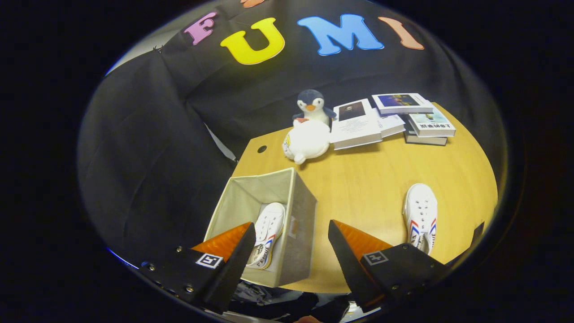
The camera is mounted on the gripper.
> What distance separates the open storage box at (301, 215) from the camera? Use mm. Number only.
283
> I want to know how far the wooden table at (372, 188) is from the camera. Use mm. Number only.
354
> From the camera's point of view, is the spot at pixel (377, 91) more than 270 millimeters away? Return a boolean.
True
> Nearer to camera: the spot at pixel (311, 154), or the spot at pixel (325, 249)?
spot at pixel (325, 249)
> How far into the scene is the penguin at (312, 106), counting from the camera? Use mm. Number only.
495
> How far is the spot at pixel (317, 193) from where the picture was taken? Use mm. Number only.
434
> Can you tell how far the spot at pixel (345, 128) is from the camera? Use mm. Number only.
467
